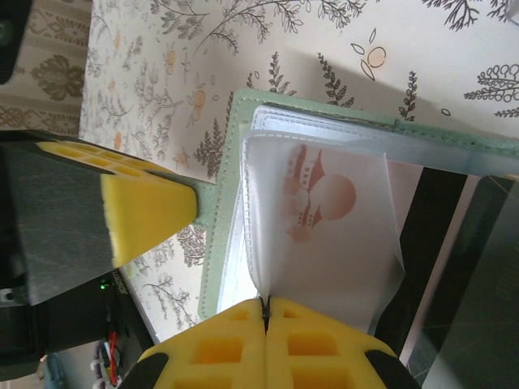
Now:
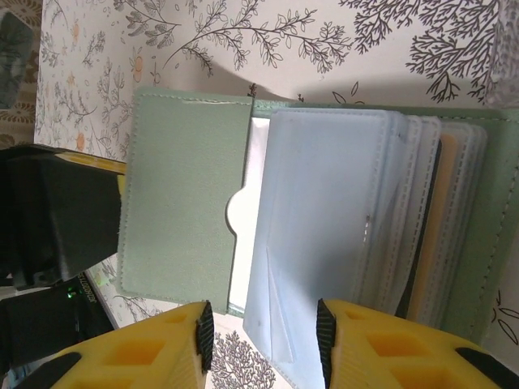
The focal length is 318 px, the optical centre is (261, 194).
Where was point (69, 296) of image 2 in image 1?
[102, 287]
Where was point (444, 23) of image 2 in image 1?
out of view
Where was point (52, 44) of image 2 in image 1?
[97, 58]
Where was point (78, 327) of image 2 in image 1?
[109, 317]
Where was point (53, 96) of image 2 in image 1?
[95, 103]
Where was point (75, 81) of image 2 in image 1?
[115, 86]
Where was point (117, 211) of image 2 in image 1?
moved
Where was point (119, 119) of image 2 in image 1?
[152, 112]
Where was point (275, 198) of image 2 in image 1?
moved
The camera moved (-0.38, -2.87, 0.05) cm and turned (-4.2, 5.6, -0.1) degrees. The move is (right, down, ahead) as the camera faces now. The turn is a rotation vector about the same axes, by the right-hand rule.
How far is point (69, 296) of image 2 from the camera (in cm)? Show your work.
Same point in image 1: (102, 287)
Lens distortion: small
Without the rotation = (102, 287) rotated by (4.2, -5.6, 0.1) degrees = (64, 266)
Parallax in y = 266 - 296 = -30 px
Pixels from centre = 266 - 194 = 72 px
Depth = (focal length * move down - pixels from centre * move ahead) / parallax = (318 * (-2.87) - 72 * 0.05) / (-30) = (-912.66 - 3.6) / (-30) = -916.26 / (-30) = 30.5 cm
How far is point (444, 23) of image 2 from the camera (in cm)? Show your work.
Same point in image 1: out of view, so can't triangulate
Depth ~ 9.4 cm
